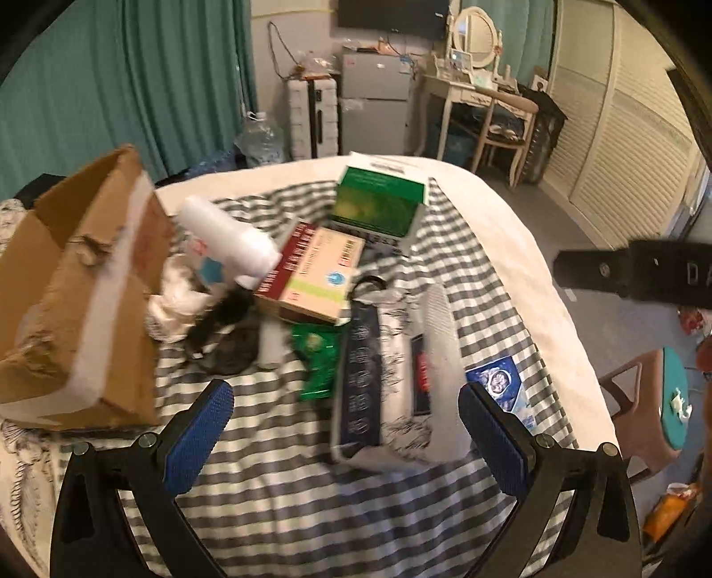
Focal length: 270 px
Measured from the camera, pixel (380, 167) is 26.0 centimetres away.
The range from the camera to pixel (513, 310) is 25.4 centimetres.
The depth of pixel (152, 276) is 23.8 centimetres.
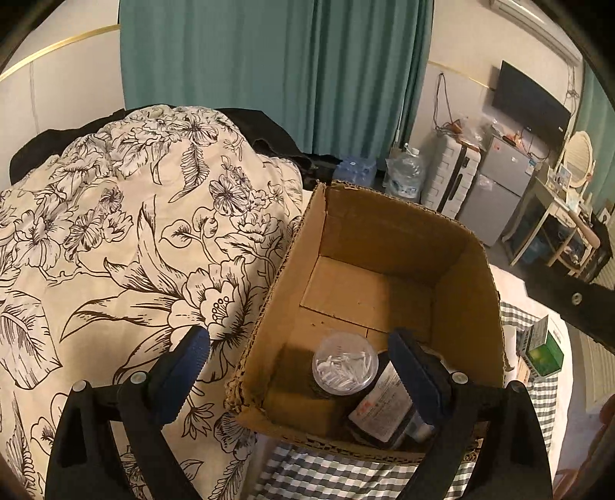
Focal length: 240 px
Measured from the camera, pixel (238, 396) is 12.9 centimetres away.
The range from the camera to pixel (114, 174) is 21.8 centimetres.
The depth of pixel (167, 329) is 18.0 centimetres.
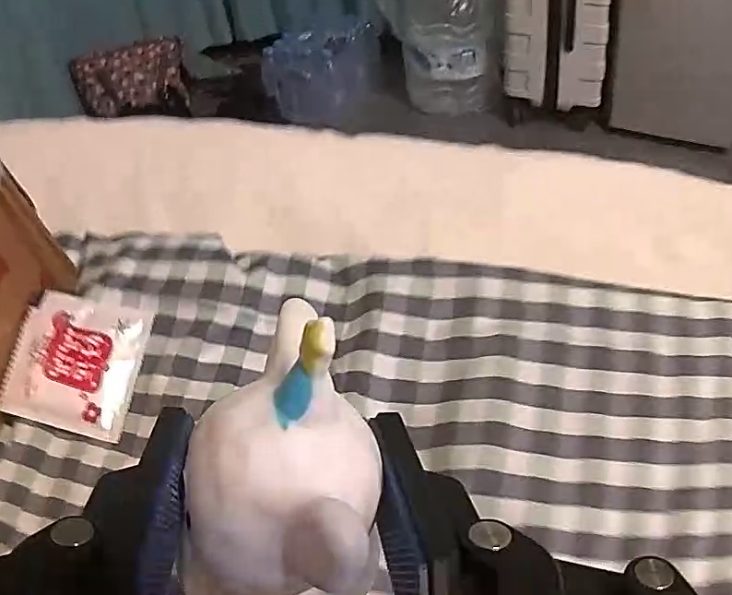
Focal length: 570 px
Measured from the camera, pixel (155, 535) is 7.9 centimetres away.
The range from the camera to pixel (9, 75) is 122.3 centimetres.
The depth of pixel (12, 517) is 19.4 centimetres.
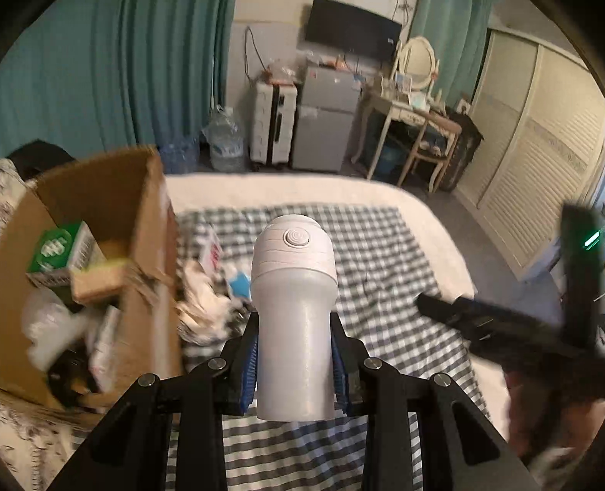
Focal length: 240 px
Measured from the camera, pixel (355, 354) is 8.9 centimetres away.
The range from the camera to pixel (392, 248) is 38.1 centimetres.
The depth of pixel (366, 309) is 29.8 centimetres.
